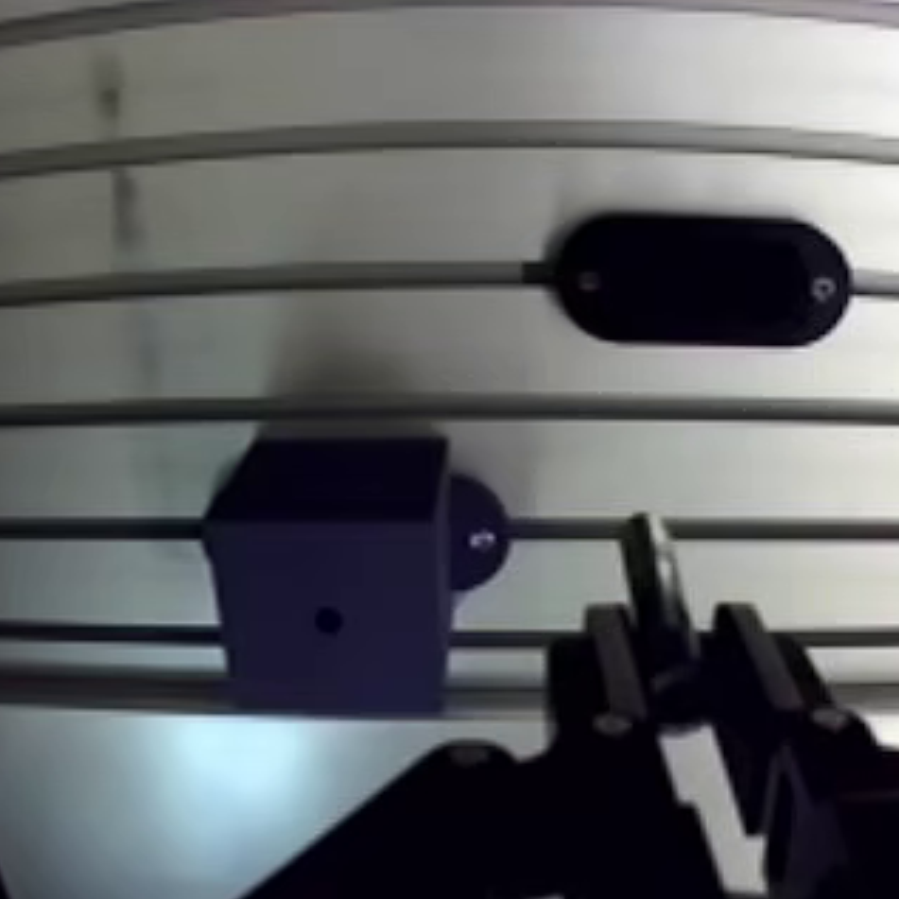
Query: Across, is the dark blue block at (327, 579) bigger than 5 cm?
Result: Yes.
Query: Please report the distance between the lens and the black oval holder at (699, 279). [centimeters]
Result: 36.0 cm.
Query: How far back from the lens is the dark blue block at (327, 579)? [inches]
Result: 13.9 in.
